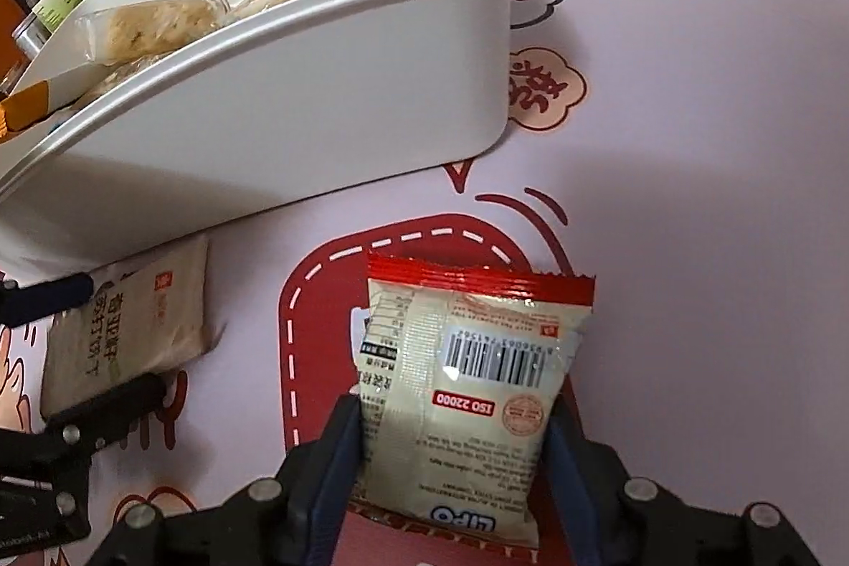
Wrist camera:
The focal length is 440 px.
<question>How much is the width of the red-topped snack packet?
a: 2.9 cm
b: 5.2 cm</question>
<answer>b</answer>
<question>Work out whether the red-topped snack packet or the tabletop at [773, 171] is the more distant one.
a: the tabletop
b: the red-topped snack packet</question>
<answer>a</answer>
